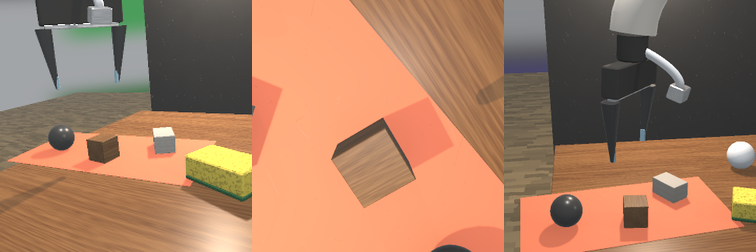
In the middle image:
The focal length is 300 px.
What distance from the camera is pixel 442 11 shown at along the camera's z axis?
23.6 centimetres

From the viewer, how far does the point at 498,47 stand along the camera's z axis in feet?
0.79

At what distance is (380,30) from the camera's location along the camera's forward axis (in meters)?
0.24

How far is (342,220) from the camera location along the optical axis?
0.874ft

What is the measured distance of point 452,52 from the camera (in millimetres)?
242

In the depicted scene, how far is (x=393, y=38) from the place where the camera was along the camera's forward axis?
23.8 centimetres

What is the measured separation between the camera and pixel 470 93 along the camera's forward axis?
248 millimetres

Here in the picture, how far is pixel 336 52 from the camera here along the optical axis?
239 mm

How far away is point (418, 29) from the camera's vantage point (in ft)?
0.78

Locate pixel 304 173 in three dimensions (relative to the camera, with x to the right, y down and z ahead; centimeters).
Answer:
(-6.3, 4.1, 25.7)
